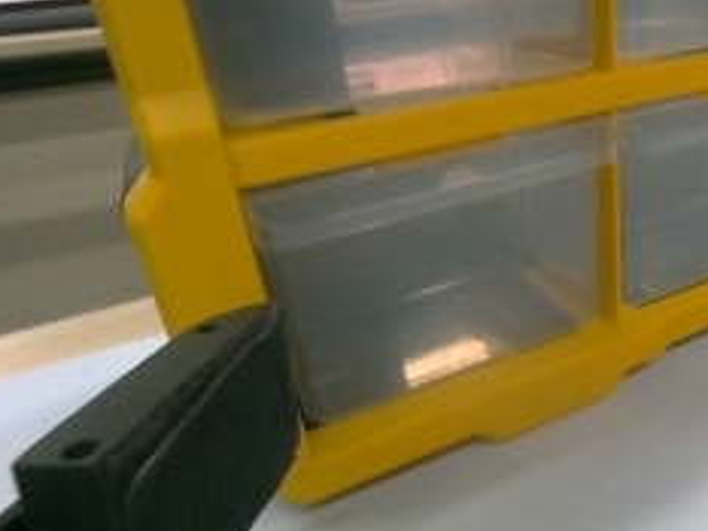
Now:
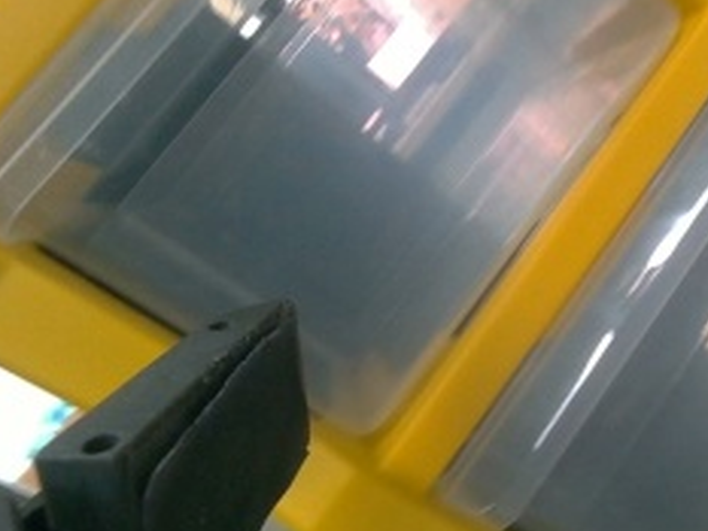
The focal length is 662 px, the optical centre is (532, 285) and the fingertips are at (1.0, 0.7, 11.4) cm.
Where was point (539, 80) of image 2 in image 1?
[477, 39]
